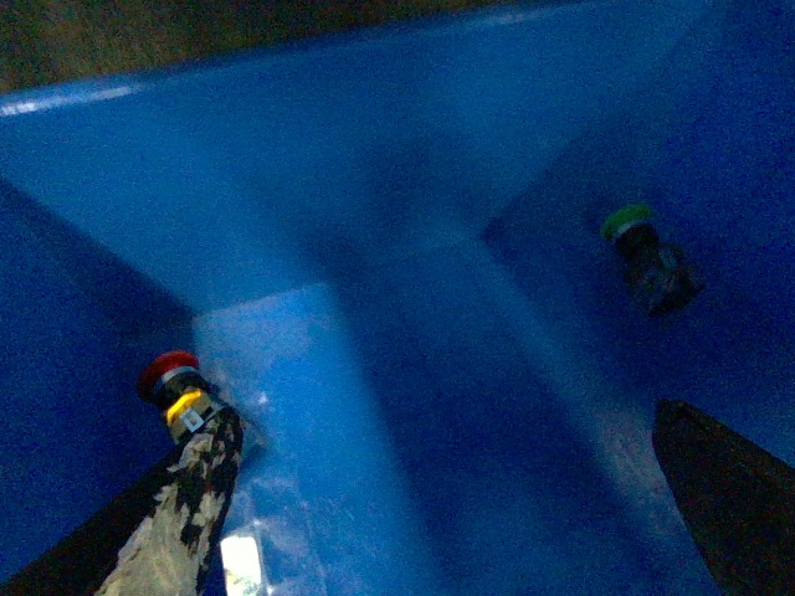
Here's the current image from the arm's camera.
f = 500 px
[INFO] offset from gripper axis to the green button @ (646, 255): right by 154 mm / down by 70 mm
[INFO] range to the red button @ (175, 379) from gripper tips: 219 mm
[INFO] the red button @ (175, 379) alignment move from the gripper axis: left by 135 mm / down by 101 mm
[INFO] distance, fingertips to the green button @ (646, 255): 288 mm
